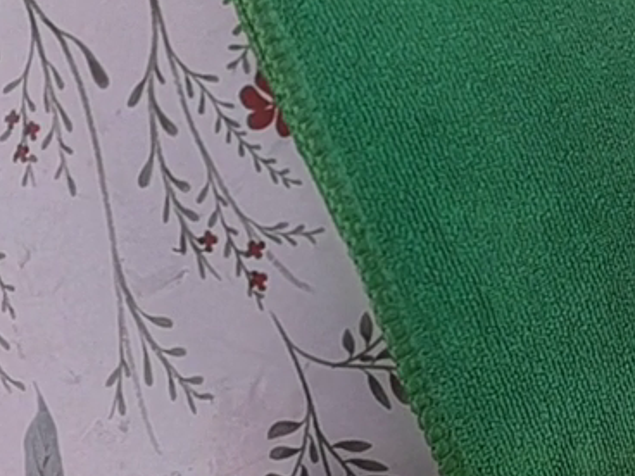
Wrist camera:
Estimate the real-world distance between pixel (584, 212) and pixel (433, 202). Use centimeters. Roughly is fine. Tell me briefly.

Estimated: 3 centimetres.

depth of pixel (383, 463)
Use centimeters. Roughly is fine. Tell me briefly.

12 centimetres, roughly.

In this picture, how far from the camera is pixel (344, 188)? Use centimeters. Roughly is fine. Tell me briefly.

It's roughly 12 centimetres from the lens.

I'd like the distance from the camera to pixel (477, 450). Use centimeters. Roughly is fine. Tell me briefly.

Pixel (477, 450) sits about 11 centimetres away.

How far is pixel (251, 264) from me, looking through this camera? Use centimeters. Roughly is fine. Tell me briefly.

That's 12 centimetres.

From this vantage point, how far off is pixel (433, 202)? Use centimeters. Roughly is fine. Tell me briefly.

Around 12 centimetres.

